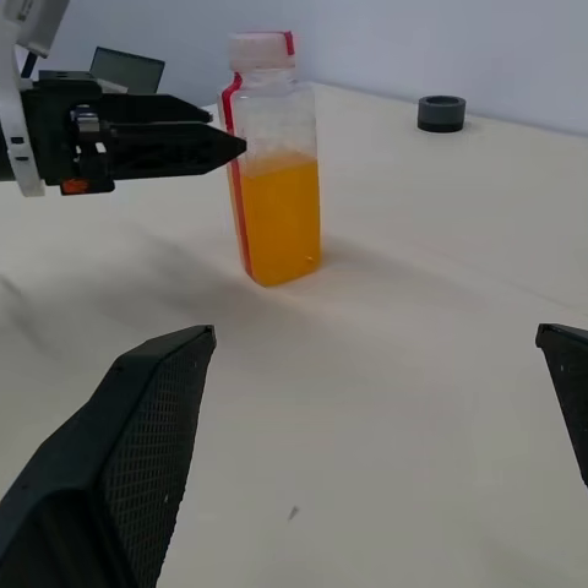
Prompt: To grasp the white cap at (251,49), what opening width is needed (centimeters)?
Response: 1.8cm

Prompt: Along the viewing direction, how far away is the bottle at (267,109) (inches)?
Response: 10.9in

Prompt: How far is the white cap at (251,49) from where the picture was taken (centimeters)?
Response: 25.8cm

